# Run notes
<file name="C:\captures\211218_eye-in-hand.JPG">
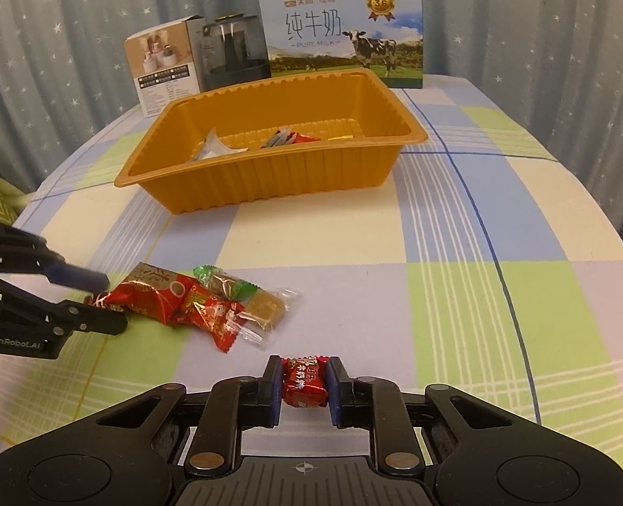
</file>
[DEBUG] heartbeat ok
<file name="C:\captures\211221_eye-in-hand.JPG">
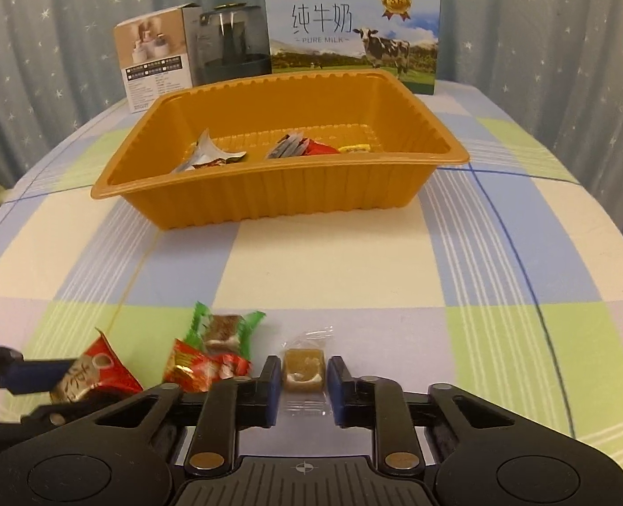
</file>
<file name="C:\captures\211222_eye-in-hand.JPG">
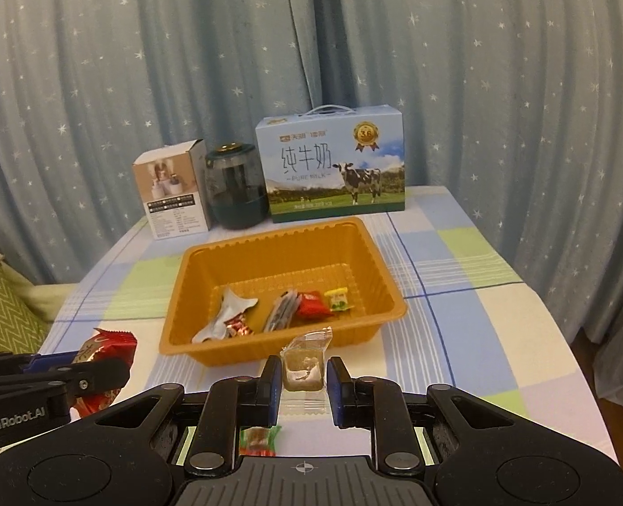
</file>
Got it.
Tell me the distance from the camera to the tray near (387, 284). 37.2 cm
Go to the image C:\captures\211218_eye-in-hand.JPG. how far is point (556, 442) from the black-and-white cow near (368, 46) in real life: 59.9 cm
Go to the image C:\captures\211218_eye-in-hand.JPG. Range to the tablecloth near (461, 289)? 21.3 cm
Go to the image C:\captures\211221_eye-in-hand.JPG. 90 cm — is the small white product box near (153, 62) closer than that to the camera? yes
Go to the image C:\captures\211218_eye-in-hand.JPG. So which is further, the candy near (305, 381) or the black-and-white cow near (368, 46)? the black-and-white cow
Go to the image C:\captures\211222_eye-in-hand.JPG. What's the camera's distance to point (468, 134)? 76.1 cm
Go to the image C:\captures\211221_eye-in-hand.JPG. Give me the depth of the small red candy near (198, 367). 15.1 cm
